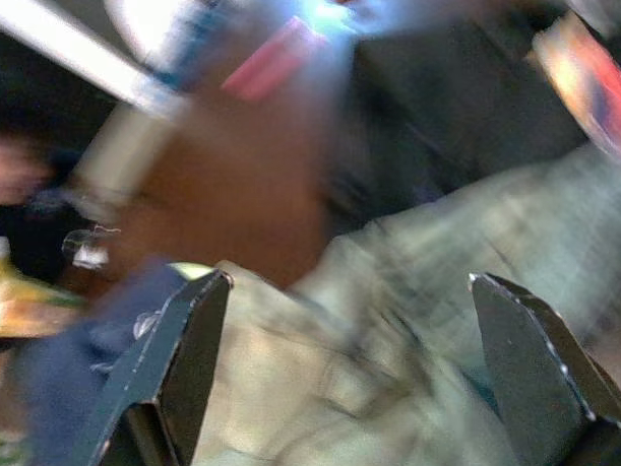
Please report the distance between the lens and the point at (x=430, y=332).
0.203 meters
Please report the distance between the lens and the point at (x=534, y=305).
0.086 meters
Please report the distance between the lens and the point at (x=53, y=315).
0.585 meters
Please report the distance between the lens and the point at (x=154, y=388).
0.068 meters
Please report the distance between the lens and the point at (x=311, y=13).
0.453 meters
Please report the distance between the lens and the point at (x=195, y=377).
0.084 meters
